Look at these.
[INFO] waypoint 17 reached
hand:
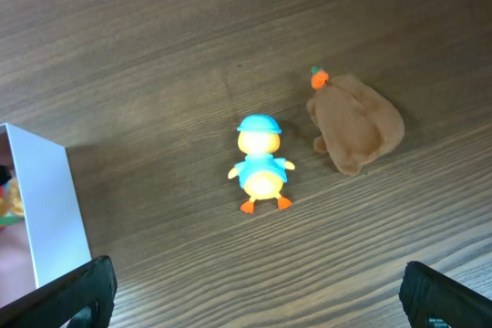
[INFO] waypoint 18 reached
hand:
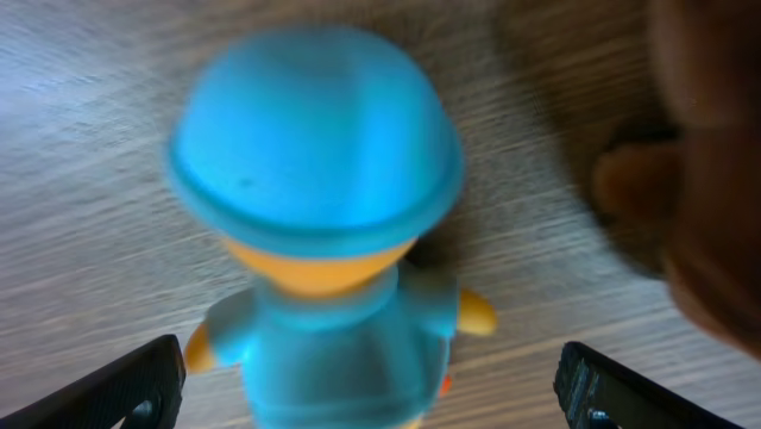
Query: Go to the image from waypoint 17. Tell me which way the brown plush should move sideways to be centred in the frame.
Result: Left.
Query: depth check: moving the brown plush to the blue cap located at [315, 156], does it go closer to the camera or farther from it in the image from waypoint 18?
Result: Closer.
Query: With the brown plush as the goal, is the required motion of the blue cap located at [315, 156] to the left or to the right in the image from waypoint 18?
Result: Right.
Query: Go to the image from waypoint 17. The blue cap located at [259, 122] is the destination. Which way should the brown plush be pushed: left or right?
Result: Left.
